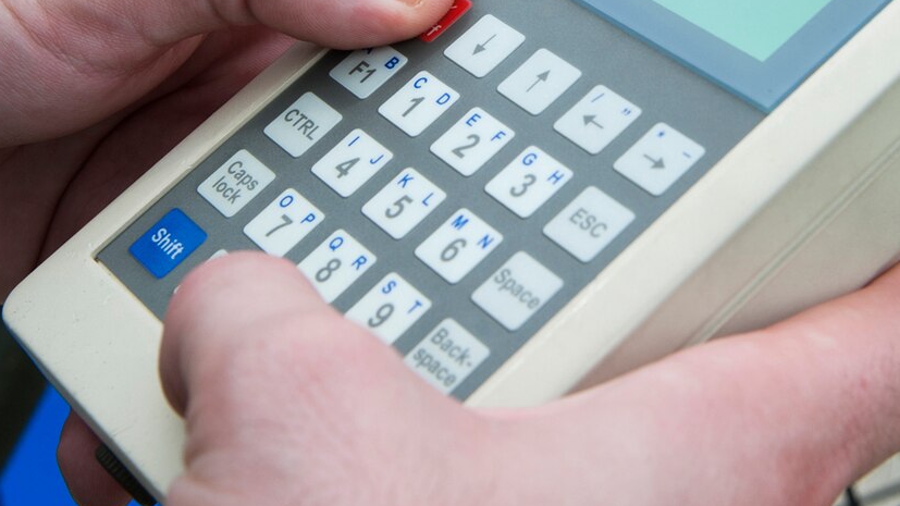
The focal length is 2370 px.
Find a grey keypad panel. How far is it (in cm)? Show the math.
Position in the image: (452, 172)
Endpoints: (112, 270), (739, 100)
Size in pixels = sqrt((739 - 112)^2 + (270 - 100)^2) = 650 px
Physical size: about 10.5 cm
Distance from the camera = focal length * physical size / size in pixels = 2370 * 10.5 / 650 = 38.3 cm
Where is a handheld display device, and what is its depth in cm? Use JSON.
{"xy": [717, 24], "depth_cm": 38.2}
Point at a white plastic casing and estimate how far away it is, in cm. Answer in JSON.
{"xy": [857, 102], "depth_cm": 35.3}
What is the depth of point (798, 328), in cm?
35.4
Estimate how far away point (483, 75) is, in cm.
39.5
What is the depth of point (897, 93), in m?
0.35
